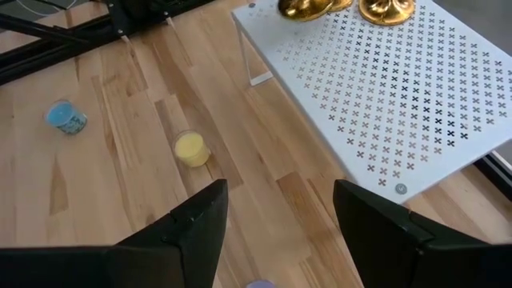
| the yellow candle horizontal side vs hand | left |
